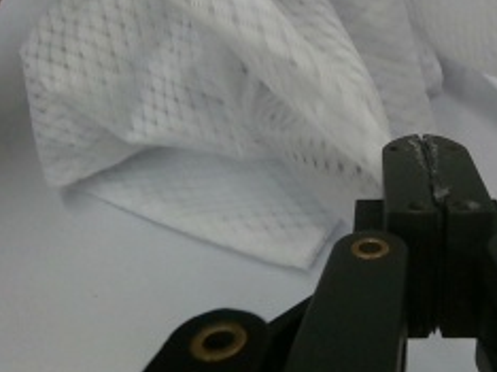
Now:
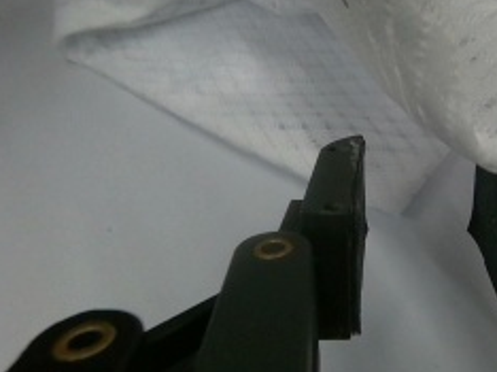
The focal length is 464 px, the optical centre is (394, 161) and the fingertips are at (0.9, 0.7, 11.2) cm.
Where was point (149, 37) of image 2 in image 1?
[127, 168]
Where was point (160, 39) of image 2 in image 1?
[136, 171]
